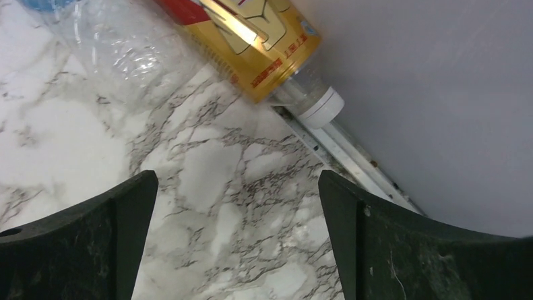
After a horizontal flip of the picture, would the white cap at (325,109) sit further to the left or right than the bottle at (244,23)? Left.
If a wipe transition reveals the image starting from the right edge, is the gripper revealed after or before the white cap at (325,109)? After.
